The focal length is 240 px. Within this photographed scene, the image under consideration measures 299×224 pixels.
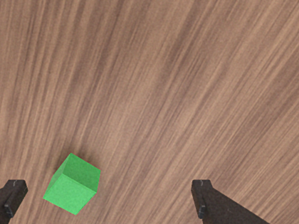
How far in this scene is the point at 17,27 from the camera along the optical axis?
0.164m

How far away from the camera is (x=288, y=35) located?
179 millimetres

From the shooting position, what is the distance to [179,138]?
0.207m

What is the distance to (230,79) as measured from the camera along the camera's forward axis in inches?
7.45

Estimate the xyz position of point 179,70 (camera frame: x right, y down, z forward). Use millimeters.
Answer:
(22, -30, 184)

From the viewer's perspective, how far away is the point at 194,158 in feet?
0.710

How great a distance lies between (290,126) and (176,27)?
0.416 feet

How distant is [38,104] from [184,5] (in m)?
0.129

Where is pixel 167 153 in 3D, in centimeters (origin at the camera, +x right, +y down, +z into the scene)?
(1.6, 3.8, 21.3)

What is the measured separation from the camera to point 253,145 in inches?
8.46

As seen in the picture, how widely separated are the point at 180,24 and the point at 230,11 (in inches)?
1.32

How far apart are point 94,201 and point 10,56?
15.0 cm

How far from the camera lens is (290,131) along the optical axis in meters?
0.211

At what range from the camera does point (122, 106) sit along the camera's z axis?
19.2 centimetres

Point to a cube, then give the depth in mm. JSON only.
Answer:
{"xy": [72, 184], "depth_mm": 181}
